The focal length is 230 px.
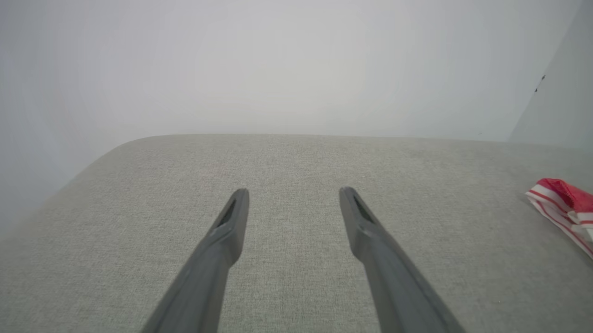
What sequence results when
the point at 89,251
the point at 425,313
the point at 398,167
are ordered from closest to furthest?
1. the point at 425,313
2. the point at 89,251
3. the point at 398,167

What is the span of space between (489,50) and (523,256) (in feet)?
1.87

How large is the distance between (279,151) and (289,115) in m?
0.26

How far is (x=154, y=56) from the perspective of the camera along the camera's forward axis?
536 mm

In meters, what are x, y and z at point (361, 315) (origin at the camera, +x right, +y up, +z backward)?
(0.052, -0.124, -0.179)

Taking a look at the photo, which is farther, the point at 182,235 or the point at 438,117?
the point at 438,117

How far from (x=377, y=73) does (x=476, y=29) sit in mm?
248

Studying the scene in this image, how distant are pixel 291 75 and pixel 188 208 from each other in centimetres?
42.1

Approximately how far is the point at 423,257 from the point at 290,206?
146 mm

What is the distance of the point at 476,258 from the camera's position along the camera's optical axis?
8.57 inches

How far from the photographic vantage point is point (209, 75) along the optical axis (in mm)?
567

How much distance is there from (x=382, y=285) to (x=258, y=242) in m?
0.18

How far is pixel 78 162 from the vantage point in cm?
67.8

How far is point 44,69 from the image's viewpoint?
52.8 centimetres

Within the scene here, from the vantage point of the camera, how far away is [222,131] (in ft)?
2.12

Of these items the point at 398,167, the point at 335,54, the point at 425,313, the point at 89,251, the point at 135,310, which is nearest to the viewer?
the point at 425,313

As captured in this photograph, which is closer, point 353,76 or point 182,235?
point 182,235

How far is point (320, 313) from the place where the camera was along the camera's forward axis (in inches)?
7.05

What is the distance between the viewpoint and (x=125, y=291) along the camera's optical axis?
0.19m

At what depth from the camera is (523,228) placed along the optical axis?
249mm

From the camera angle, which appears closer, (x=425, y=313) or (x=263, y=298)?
(x=425, y=313)

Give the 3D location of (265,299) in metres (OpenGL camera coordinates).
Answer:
(-0.025, -0.116, -0.188)

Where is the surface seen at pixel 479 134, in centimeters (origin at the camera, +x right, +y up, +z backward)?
(56.4, 7.4, -69.2)
